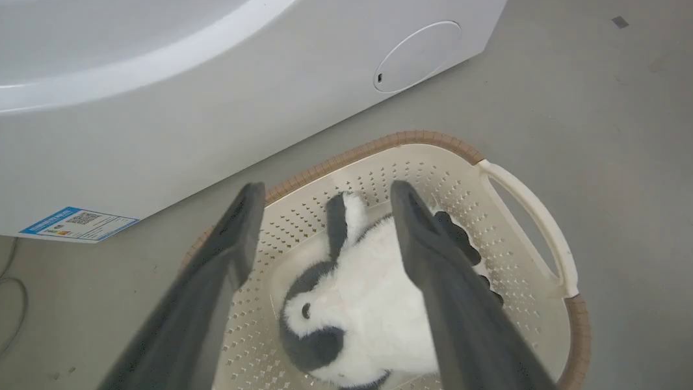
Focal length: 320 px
Is the distance from the camera to the point at [104, 27] smaller than the distance from the camera to the point at [637, 80]?
[1] No
[2] Yes
Answer: 2
Of the two, the point at [601, 186] and the point at [58, 171], which one is farther back?
[1] the point at [58, 171]
[2] the point at [601, 186]
Answer: 2
Tell me how far it is between the point at [601, 186] and the point at [637, 80].
[1] 16.9 cm
[2] 7.0 cm
[3] 10.9 cm
Answer: 1
how far away is the point at [508, 138] from the camera in this shot
[1] 75.5 cm
[2] 43.1 cm
[3] 24.6 cm
Answer: 2
